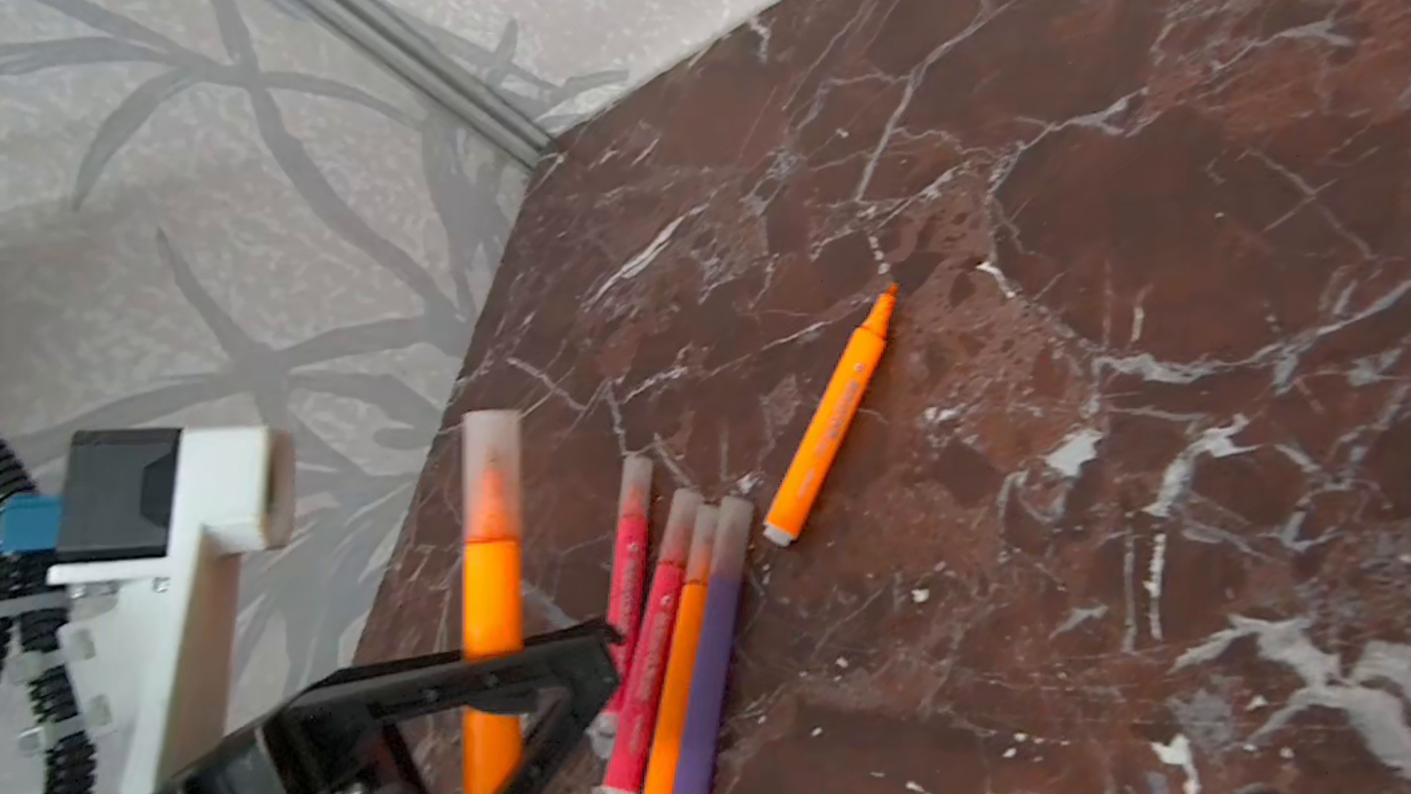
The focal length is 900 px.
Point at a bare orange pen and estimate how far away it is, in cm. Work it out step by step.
Pixel: (830, 418)
Opposite edges: (774, 543), (896, 287)
Size in pixels = sqrt((896 - 774)^2 + (543 - 287)^2) = 284 px
Physical size ≈ 12.3 cm
Distance = focal length * physical size / size in pixels = 900 * 12.3 / 284 = 39.0 cm
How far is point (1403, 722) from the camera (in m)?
0.23
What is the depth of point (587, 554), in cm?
50.7
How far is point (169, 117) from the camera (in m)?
0.68
